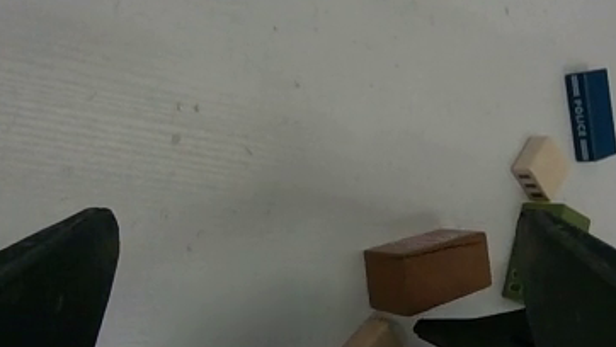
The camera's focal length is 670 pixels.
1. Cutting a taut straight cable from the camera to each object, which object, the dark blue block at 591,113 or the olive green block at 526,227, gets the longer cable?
the dark blue block
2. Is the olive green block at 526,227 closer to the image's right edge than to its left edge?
yes
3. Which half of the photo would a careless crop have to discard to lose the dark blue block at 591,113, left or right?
right
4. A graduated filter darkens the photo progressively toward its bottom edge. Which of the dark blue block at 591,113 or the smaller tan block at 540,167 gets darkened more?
the smaller tan block
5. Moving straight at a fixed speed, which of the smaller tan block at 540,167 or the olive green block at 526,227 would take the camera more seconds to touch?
the smaller tan block
